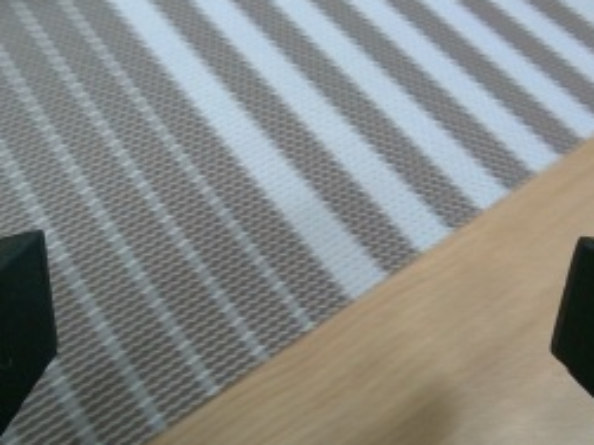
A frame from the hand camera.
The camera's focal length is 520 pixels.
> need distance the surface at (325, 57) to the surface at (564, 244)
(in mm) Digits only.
86
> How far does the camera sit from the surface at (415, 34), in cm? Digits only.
17.2
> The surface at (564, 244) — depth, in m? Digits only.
0.139
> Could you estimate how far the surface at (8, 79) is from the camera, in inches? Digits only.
5.5
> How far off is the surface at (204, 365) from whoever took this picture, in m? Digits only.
0.109
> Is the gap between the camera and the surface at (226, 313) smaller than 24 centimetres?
Yep.
